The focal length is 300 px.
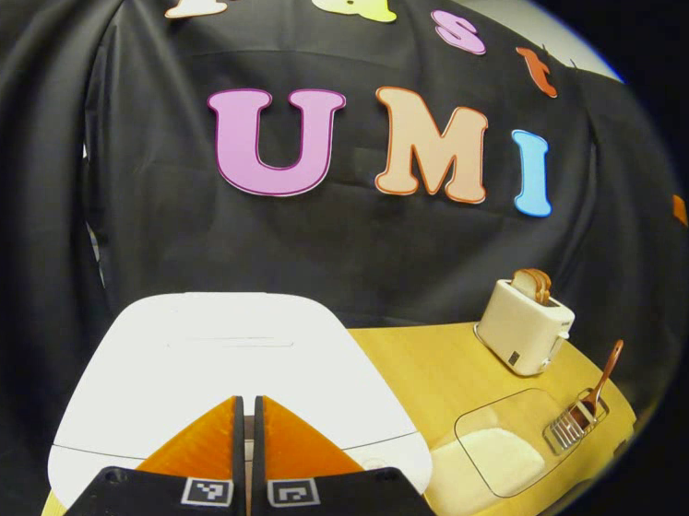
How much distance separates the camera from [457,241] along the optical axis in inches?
29.51

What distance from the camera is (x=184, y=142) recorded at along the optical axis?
53.2cm

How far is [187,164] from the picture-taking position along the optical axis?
54.6cm

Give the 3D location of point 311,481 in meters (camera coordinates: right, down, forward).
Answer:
(-0.003, 0.074, 0.064)

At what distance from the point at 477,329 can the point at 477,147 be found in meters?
0.506

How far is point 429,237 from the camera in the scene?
0.721 metres

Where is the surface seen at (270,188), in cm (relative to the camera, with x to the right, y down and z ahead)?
(-15.1, -17.2, 60.4)

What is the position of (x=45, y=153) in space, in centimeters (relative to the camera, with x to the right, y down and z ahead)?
(-52.8, -25.0, 30.3)

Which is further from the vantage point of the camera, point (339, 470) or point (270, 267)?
point (270, 267)

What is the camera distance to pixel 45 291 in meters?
0.344

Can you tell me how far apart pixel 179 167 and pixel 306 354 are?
1.808ft

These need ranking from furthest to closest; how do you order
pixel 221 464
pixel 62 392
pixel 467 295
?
pixel 467 295
pixel 62 392
pixel 221 464

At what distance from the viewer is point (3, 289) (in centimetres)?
23.1

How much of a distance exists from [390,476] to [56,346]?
2.231 ft

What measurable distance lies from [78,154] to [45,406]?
64.8 cm

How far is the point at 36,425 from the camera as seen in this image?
0.244 m

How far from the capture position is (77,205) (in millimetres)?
418

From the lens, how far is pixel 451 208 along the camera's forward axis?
71.0cm

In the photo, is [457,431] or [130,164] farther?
[130,164]

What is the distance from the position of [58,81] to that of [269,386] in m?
0.719

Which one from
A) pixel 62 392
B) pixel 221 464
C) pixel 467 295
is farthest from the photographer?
pixel 467 295

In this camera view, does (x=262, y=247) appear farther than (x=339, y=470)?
Yes

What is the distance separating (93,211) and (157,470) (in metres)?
0.676
